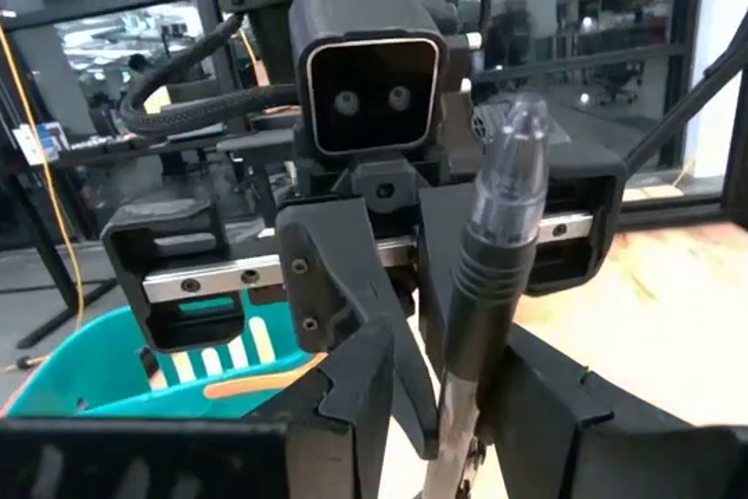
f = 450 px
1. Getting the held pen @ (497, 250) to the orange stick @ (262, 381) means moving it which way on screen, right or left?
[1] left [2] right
1
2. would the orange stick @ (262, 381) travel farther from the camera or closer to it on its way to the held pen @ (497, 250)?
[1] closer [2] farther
1
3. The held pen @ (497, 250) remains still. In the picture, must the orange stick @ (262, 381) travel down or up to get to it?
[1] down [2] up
2
